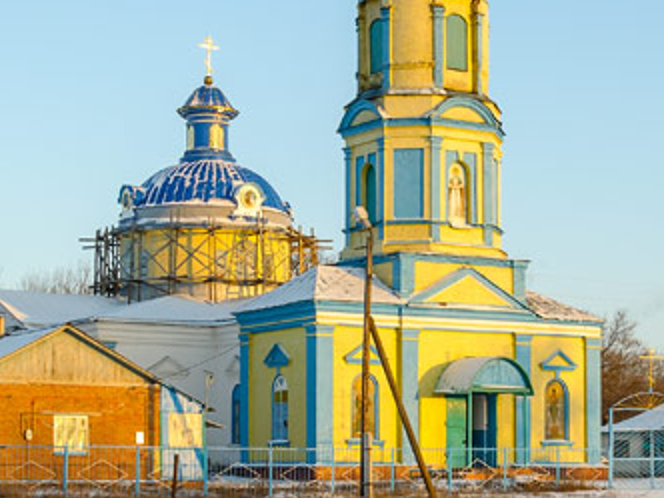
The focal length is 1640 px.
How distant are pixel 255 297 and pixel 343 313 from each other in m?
9.15

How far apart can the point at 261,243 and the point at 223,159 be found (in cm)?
365

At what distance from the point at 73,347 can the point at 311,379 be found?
5971 millimetres

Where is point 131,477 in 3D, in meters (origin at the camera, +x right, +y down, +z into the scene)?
(-4.88, 5.57, 40.59)

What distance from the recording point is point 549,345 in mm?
45840

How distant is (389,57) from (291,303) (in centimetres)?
770

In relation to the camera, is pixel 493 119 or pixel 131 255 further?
pixel 131 255

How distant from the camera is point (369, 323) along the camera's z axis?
3577cm

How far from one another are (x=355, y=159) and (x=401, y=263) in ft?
13.4

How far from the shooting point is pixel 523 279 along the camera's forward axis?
1817 inches

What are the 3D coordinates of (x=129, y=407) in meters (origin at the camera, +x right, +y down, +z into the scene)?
(-5.09, 3.99, 41.96)

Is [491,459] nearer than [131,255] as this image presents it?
Yes

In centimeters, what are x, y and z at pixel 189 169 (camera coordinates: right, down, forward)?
(-469, -264, 5495)

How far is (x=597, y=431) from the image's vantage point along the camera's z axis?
45545 millimetres

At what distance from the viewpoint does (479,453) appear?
4419 centimetres

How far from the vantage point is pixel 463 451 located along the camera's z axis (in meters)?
43.9

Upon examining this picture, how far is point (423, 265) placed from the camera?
44243 mm

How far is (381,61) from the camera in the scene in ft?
151

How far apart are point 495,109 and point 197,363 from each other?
11822 mm

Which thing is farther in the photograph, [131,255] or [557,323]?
[131,255]

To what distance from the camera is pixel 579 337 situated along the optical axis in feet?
152
